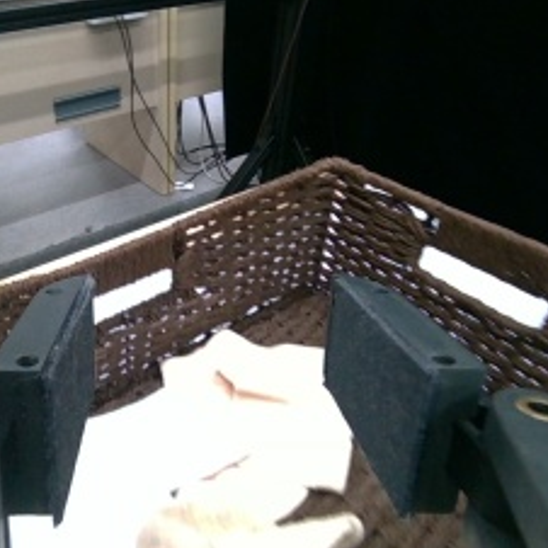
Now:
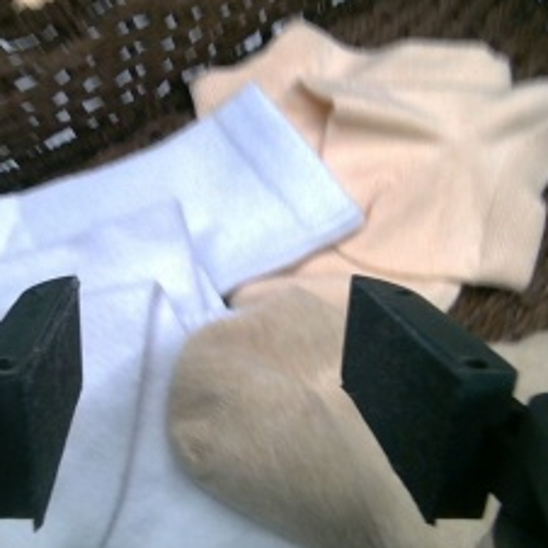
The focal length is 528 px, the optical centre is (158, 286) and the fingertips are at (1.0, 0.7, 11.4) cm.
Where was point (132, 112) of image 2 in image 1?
[125, 380]
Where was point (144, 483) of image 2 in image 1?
out of view
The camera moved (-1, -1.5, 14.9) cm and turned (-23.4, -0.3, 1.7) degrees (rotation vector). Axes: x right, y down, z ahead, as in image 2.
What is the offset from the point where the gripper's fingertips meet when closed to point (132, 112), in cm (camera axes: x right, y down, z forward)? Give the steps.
Match in image 1: (125, 380)
Lens distortion: small
Without the rotation = (125, 380) rotated by (23.4, 0.3, -1.7) degrees = (127, 162)
Shift in y = 162 - 112 = 50 px
Pixels from centre = 162 - 286 = -124 px
Depth = (focal length × move down - pixels from centre × move ahead) / shift = (528 × (-1.5) - (-124) × 14.9) / 50 = (-792 - (-1847.6)) / 50 = 1055.6 / 50 = 21.1 cm
Right of the camera = (x - centre x) × depth / focal length = (132 - 158) × 21.1 / 528 = -1.0 cm
Down from the camera = (y - centre y) × depth / focal length = (112 - 286) × 21.1 / 528 = -7.0 cm
Offset = (right, down, depth) - fingertips = (-1.0, -7.0, 21.1) - (1.0, 0.7, 11.4) = (-2.0, -7.7, 9.7) cm
If I closed now, would that point be between the fingertips? no
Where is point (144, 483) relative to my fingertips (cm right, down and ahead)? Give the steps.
Match in image 1: out of view, so can't triangulate
Estimated depth ≈ 13.3 cm
Right of the camera = (x - centre x) × depth / focal length = (144 - 158) × 13.3 / 528 = -0.4 cm
Down from the camera = (y - centre y) × depth / focal length = (483 - 286) × 13.3 / 528 = 5.0 cm
Offset = (right, down, depth) - fingertips = (-0.4, 5.0, 13.3) - (1.0, 0.7, 11.4) = (-1.4, 4.3, 1.9) cm
If I closed now, would that point be between the fingertips? no
